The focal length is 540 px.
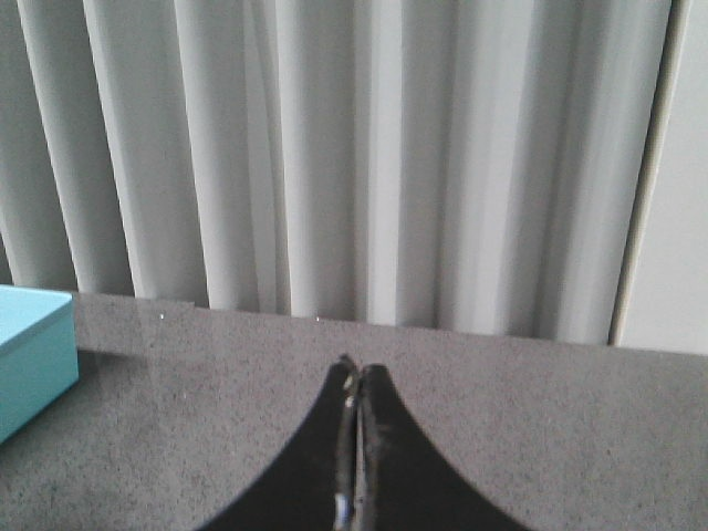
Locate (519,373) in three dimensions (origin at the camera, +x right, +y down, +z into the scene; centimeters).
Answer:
(18.6, 13.7, 62.6)

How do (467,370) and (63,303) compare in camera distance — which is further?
(467,370)

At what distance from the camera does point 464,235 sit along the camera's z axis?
69.7 centimetres

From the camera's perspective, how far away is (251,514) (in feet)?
0.21

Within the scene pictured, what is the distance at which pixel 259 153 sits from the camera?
27.87 inches

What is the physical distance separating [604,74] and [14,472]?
70.3 centimetres

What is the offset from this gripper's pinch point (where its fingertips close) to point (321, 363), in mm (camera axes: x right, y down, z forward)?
(-45, 99, 530)

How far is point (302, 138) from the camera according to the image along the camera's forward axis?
2.159ft

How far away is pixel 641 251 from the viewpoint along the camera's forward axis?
63.2 cm

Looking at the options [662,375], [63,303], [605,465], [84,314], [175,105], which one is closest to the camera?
[605,465]

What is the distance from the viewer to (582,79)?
607 millimetres

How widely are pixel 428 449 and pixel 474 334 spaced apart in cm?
64.5

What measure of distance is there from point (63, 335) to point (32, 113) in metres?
0.36

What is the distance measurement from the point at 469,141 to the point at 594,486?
38.7cm

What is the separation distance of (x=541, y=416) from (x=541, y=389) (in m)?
0.05

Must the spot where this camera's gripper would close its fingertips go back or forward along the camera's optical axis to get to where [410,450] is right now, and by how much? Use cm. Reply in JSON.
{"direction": "back", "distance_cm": 3.7}

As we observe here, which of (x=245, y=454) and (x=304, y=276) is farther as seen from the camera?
(x=304, y=276)

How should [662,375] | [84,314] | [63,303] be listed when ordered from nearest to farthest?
1. [63,303]
2. [662,375]
3. [84,314]

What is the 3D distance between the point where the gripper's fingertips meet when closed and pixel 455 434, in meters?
0.45

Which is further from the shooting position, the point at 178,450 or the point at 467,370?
the point at 467,370

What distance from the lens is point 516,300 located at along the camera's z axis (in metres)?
0.70

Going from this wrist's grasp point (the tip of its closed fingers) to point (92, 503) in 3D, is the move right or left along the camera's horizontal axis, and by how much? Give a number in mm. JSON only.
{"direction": "left", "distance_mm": 224}

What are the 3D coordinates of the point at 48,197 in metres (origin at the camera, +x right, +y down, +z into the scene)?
(-0.456, -0.083, 0.804)

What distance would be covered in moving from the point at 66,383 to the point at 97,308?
0.680ft

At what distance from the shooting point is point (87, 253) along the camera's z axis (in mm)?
803

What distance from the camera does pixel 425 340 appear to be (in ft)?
2.27

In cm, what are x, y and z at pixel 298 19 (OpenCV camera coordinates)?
(-6.7, -26.0, 60.5)
